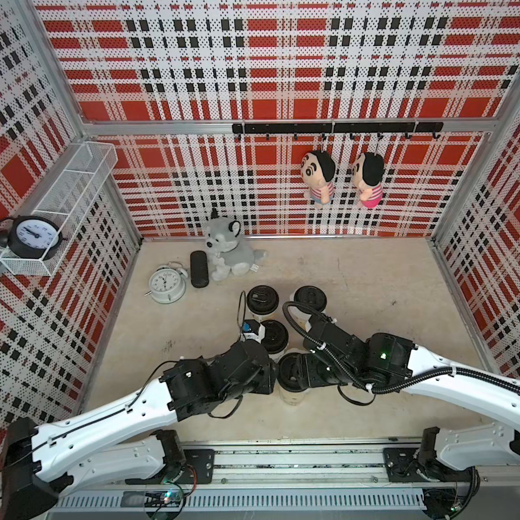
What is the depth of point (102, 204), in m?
1.05
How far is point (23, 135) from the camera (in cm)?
72.1
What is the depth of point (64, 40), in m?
0.76
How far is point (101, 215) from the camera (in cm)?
104.4
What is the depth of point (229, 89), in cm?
84.9
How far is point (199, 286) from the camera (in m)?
1.08
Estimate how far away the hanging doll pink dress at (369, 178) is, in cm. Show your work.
Real size ≈ 16.6 cm
Edge pixels: (369, 151), (369, 206)
Apparent size = 206 − 151 = 55 px
Focal length ≈ 320 px
Depth = focal length × real size / apparent size = 320 × 16.6 / 55 = 96.6 cm
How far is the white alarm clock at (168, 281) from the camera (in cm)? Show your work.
Real size ≈ 12.5 cm
Edge pixels: (150, 275), (185, 287)
Apparent size = √((185 − 150)² + (287 − 275)²) = 37 px
Depth = focal length × real size / apparent size = 320 × 12.5 / 37 = 108.1 cm
